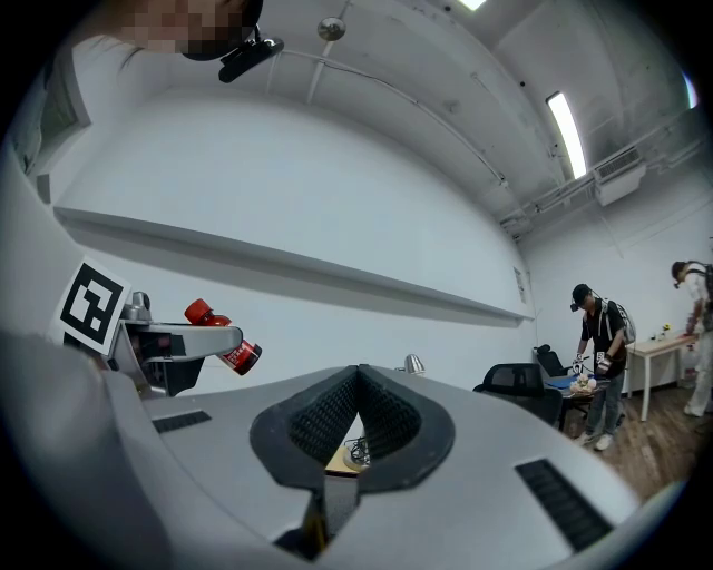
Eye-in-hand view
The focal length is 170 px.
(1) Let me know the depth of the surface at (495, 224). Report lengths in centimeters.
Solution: Somewhere near 211.9cm.
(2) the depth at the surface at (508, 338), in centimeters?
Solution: That's 168.8cm.
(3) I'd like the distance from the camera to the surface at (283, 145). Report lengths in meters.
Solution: It's 0.831m away.
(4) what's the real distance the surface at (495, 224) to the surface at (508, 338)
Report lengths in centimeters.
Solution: Roughly 170.5cm in a straight line.
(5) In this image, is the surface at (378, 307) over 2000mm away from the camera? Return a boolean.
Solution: False
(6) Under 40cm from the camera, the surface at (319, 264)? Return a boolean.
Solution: False
